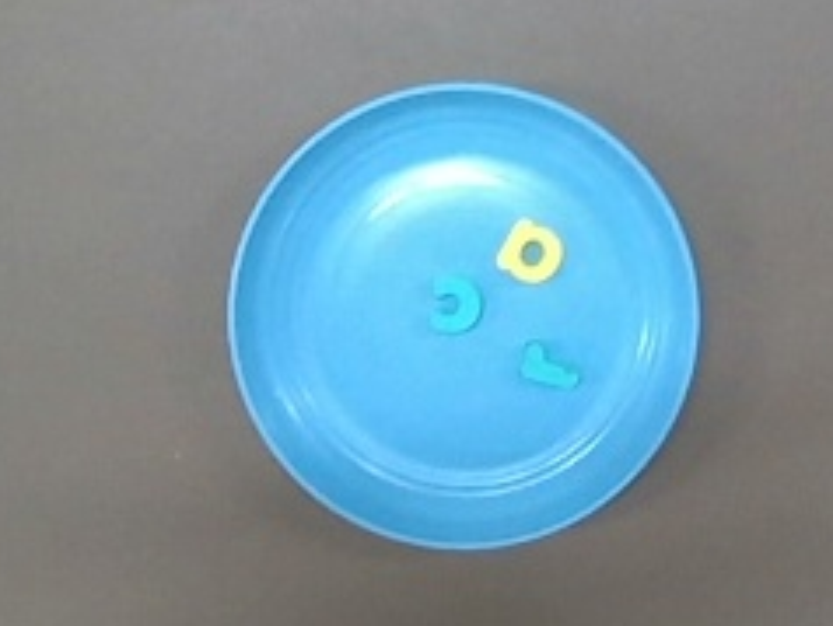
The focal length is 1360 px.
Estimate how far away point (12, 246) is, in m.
0.591
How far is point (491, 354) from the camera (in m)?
0.589
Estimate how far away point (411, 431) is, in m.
0.589
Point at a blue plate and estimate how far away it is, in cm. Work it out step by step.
Pixel: (463, 302)
Opposite edges: (229, 316), (698, 316)
Size in the image = 698 − 229 = 469 px
True size ≈ 19.8 cm
Distance from the camera = focal length × true size / size in the image = 1360 × 19.8 / 469 = 57.4 cm
